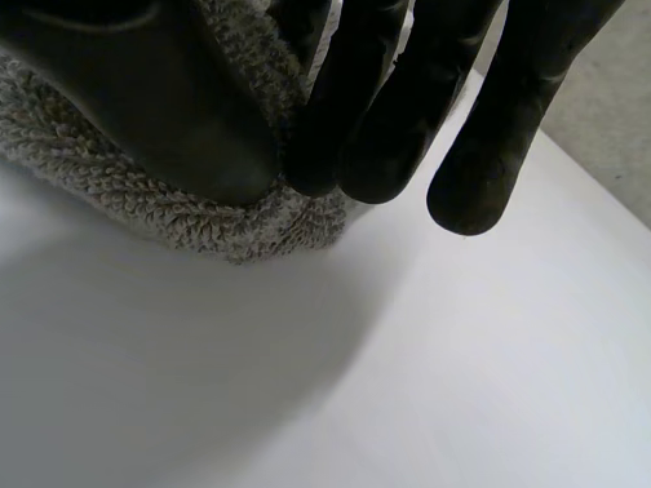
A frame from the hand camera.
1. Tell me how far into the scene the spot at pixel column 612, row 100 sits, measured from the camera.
54.7 cm
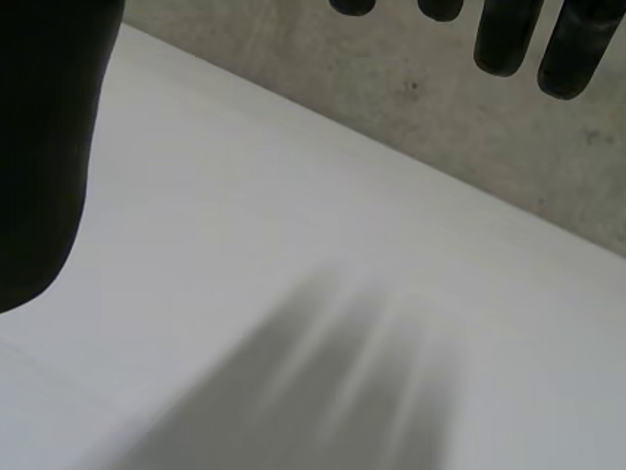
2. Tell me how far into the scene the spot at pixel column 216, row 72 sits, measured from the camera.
68.0 cm
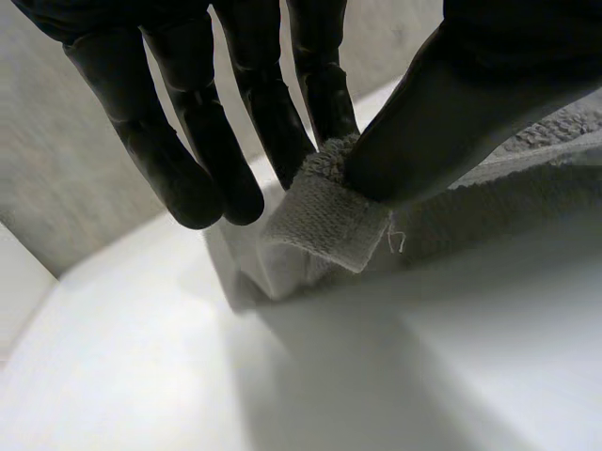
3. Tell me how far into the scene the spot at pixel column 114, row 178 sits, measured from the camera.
64.1 cm
